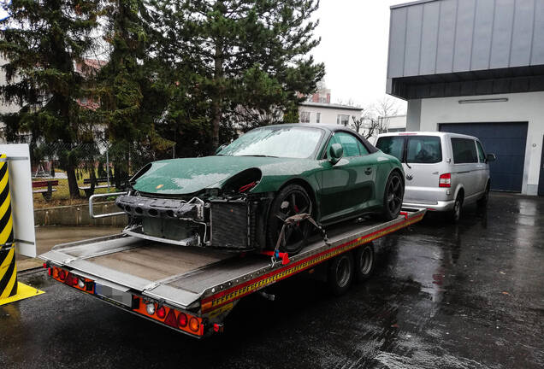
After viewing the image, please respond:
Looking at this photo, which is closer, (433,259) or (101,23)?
(433,259)

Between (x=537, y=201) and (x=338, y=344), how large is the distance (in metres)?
13.3

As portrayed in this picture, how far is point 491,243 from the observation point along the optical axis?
754 centimetres

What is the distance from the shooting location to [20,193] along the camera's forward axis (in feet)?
14.6

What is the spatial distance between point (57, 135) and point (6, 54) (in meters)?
2.18

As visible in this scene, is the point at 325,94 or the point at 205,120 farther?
the point at 325,94

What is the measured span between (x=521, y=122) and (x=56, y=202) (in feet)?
53.9

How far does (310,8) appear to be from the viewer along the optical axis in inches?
633

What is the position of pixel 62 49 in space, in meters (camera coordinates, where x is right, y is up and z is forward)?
(-5.48, 3.55, 9.93)

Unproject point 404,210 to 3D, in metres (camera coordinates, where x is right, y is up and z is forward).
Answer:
(2.53, -0.50, 7.25)

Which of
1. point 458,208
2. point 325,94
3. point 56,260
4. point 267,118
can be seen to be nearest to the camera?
point 56,260

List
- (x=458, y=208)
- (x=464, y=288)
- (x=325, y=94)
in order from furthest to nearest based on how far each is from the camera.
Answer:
(x=325, y=94), (x=458, y=208), (x=464, y=288)

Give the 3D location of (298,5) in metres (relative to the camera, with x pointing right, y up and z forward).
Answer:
(1.08, 7.45, 15.75)

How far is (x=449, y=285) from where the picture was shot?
16.8 feet

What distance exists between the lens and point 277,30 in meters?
13.7

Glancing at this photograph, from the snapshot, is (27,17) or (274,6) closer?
(27,17)

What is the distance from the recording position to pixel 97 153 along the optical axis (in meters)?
9.77

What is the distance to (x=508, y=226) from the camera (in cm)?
912

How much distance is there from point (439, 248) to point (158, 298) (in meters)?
5.90

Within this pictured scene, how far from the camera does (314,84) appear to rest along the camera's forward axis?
53.9 ft

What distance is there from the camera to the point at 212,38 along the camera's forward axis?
43.4 feet

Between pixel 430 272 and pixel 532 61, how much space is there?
1077cm

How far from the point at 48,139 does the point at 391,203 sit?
28.2 ft
